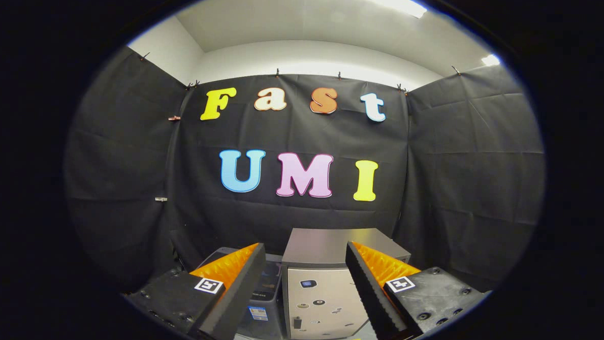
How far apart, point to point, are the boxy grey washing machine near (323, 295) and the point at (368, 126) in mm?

around 1180 mm

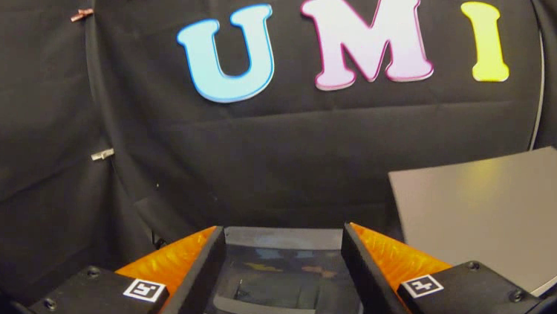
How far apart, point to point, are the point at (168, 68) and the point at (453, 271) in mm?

around 905 mm

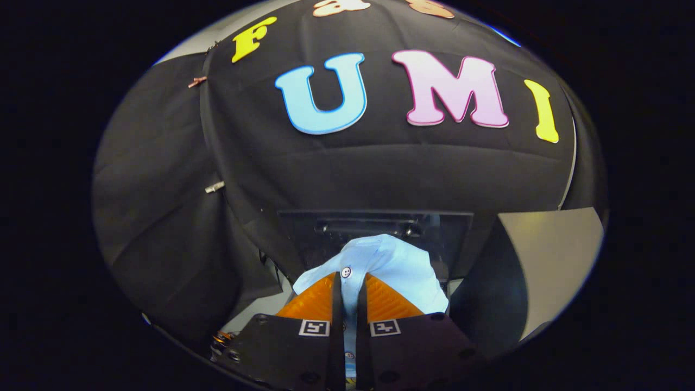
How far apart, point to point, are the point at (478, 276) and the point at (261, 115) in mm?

around 844 mm

